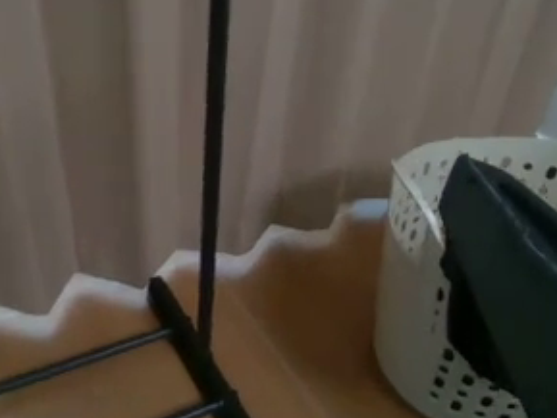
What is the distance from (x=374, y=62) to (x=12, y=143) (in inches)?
26.10

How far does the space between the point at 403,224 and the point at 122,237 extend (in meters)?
0.498

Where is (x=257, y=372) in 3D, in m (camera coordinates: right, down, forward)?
(-0.040, 0.277, 1.084)

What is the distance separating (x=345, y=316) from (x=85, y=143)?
571 millimetres

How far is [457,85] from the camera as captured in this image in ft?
4.449

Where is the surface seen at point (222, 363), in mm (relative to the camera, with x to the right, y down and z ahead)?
(-99, 265, 1089)

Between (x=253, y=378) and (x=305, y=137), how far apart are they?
45.1 centimetres

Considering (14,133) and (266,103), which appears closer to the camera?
(14,133)

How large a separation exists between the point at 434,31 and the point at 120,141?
62.2cm

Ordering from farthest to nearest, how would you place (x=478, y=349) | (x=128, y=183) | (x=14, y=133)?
(x=128, y=183) → (x=14, y=133) → (x=478, y=349)

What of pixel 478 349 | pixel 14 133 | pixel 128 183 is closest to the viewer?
pixel 478 349

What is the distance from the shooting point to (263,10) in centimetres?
100.8

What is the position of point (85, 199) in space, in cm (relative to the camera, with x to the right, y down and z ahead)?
(-33.2, -1.7, 105.6)

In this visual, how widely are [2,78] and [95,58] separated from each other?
0.142 meters

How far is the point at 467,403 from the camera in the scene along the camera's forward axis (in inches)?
38.25

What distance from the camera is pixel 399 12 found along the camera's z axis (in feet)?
3.822

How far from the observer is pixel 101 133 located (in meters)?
0.989

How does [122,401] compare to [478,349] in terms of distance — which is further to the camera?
[122,401]

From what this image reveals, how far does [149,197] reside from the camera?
1085 millimetres

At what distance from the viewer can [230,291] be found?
1229 mm

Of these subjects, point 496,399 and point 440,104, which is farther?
point 440,104

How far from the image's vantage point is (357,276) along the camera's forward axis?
51.24 inches

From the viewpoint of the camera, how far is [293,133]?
3.945 ft
